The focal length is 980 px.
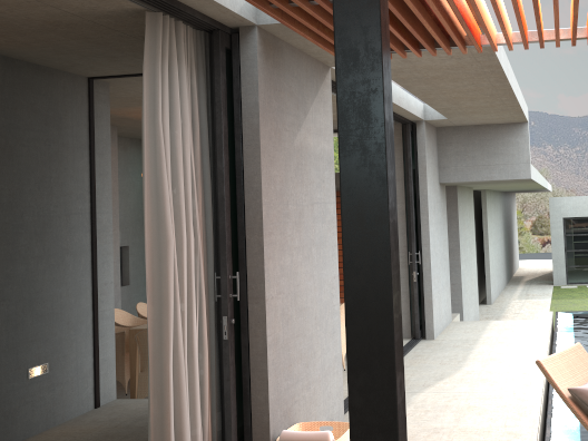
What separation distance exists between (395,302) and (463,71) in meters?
7.27

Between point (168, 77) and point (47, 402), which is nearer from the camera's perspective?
point (168, 77)

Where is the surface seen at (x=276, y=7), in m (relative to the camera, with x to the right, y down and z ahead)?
(-0.10, -1.18, 5.40)

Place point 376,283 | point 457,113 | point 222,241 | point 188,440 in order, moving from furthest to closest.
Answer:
1. point 457,113
2. point 222,241
3. point 188,440
4. point 376,283

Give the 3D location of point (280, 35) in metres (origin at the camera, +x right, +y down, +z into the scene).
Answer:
(-0.10, -1.35, 7.13)

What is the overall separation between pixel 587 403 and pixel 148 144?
2.98m

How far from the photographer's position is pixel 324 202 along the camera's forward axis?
843 centimetres

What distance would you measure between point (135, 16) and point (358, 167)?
13.8ft

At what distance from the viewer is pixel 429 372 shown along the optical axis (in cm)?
1186

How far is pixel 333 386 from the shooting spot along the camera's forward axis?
8511mm

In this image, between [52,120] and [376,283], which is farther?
[52,120]

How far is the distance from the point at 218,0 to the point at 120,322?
23.4ft

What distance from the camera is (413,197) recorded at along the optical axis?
577 inches

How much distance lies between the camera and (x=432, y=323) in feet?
48.2

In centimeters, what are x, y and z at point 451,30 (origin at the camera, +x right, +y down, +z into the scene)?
(99, -120, 608)

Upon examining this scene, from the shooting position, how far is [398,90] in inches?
488

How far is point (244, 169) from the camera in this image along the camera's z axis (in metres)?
6.76

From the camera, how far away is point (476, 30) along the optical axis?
6557 mm

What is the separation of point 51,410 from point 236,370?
2.23m

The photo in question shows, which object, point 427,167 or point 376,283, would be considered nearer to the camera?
point 376,283

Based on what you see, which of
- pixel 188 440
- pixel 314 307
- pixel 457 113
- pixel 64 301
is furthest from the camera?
pixel 457 113

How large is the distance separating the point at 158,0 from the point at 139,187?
10901mm

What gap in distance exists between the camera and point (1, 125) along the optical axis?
7647 mm
